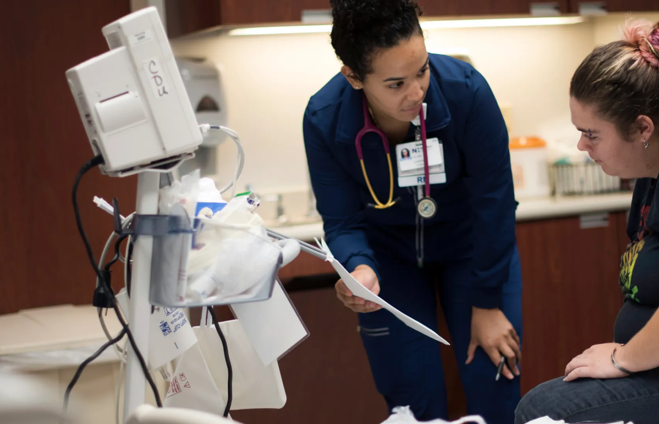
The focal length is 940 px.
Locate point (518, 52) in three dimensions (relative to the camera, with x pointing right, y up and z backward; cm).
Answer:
(80, 67, -399)

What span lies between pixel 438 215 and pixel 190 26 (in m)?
1.43

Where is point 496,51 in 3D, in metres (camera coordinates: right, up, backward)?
(0.70, 0.67, -3.95)

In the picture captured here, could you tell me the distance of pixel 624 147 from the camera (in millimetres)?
1772

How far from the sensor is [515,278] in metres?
2.20

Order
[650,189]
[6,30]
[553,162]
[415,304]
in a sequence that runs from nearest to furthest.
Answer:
[650,189]
[415,304]
[6,30]
[553,162]

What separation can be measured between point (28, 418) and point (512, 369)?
1707mm

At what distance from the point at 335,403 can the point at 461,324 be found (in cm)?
127

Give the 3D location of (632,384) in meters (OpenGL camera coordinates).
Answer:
(0.55, -0.31, -1.68)

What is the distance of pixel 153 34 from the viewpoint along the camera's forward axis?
4.68 ft

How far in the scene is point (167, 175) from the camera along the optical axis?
1.51m

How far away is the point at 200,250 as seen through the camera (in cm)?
144

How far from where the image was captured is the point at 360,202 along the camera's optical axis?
224 centimetres

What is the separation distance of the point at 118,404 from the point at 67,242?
1.32 m

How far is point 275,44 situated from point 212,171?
56 centimetres

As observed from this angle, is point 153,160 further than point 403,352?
No

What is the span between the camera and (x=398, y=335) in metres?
2.15

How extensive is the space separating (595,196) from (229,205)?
8.21ft

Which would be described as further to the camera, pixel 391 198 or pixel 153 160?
pixel 391 198

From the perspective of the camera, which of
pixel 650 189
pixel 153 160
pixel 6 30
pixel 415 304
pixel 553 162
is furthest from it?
pixel 553 162

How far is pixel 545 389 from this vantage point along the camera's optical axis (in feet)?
5.89

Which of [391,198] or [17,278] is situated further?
[17,278]

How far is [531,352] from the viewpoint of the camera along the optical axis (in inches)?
131
